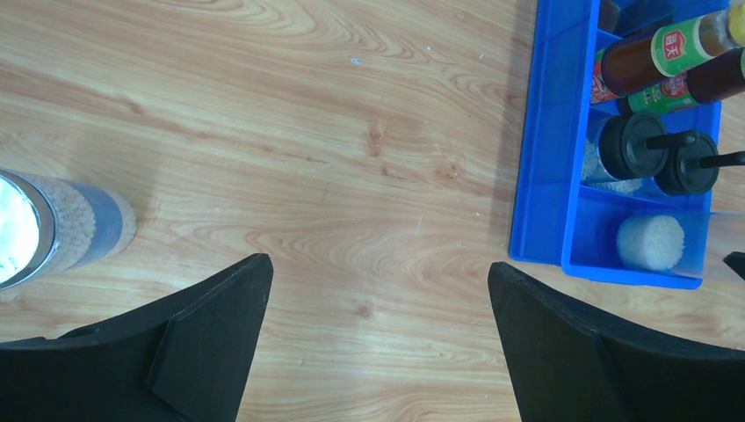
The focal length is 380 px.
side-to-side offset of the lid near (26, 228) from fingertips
Left by 6.3 inches.

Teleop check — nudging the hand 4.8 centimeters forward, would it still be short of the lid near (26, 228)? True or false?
False.

